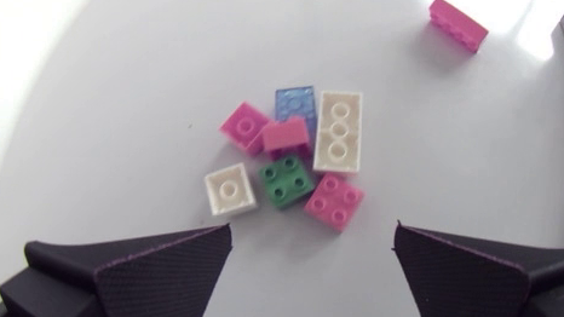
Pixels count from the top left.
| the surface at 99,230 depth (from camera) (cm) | 23.4 |
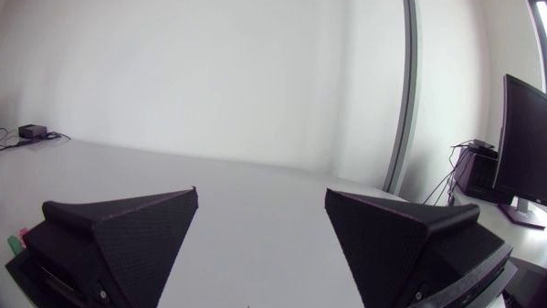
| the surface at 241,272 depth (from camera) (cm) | 27.2 |
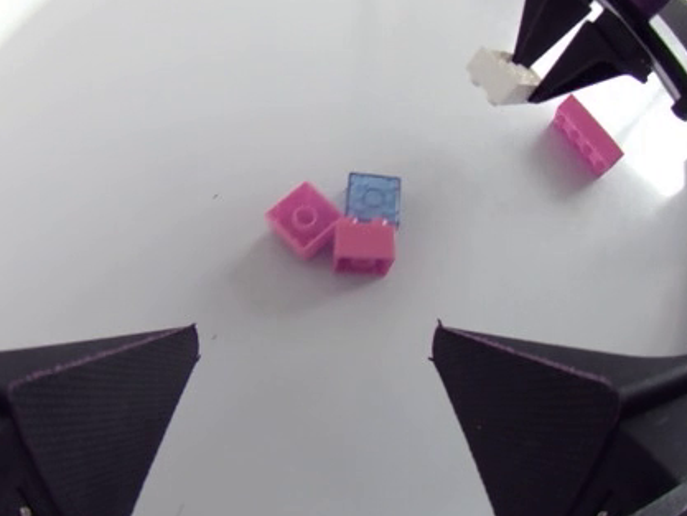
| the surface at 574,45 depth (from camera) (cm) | 15.2 |
